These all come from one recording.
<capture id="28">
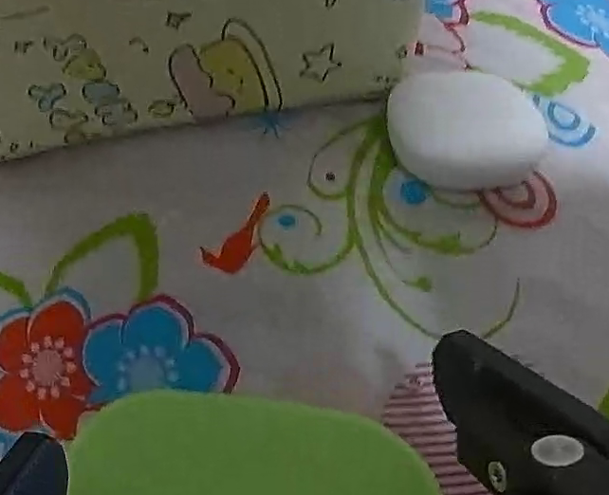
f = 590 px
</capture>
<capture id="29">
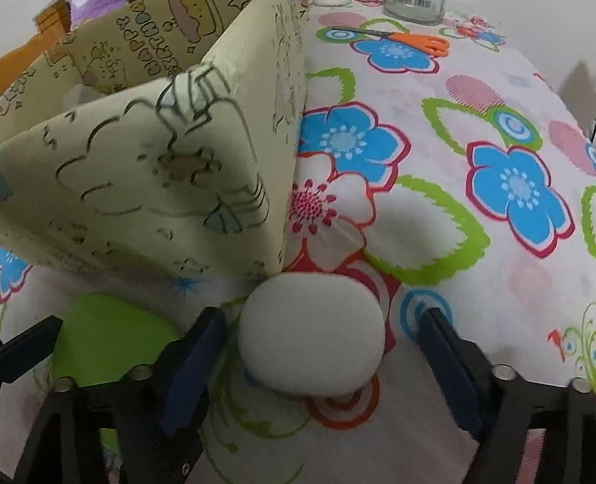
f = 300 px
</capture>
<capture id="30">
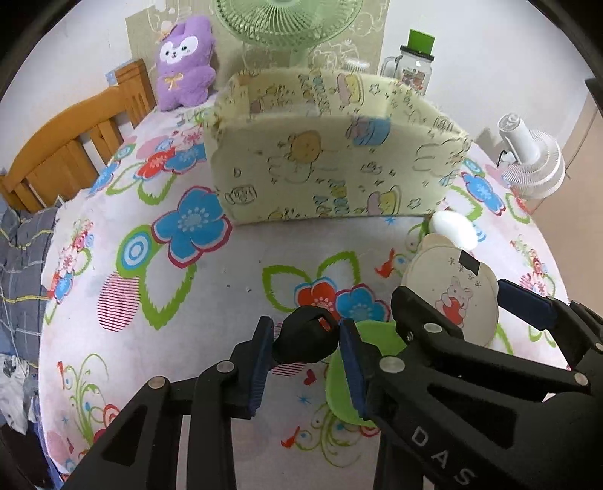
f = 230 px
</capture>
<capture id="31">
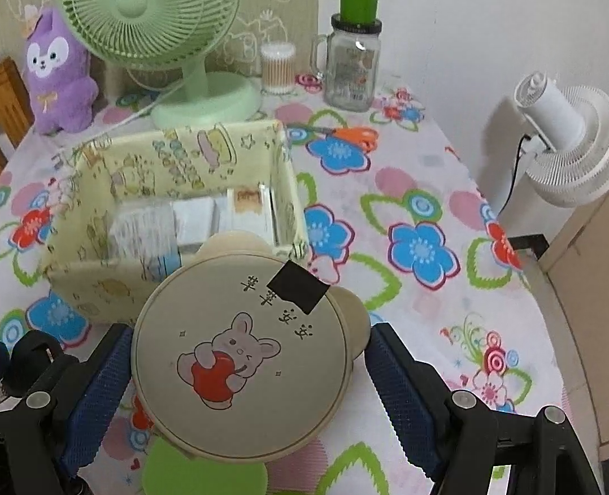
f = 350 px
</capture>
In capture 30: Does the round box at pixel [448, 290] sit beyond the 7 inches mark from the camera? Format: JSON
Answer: {"answer": false}
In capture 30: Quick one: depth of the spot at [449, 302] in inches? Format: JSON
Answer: {"answer_in": 4.4}
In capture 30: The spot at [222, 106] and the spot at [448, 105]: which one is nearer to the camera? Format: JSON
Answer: {"answer": "spot at [222, 106]"}
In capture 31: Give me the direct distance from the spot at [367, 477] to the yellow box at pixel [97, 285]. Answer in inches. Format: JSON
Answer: {"answer_in": 9.7}
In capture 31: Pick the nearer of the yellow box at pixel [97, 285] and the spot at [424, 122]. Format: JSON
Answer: {"answer": "yellow box at pixel [97, 285]"}
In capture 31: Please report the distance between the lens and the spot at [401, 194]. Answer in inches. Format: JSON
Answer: {"answer_in": 15.7}
